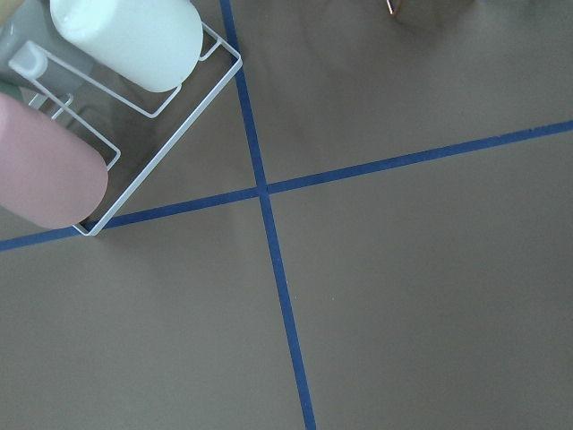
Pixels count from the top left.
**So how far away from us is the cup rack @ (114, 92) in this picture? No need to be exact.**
40 centimetres.

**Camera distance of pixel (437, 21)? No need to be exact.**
42 centimetres.

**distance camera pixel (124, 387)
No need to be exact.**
40 centimetres.

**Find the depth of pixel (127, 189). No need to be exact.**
41 centimetres.

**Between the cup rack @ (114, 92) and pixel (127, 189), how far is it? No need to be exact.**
9 centimetres.

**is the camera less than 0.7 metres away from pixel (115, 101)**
Yes.

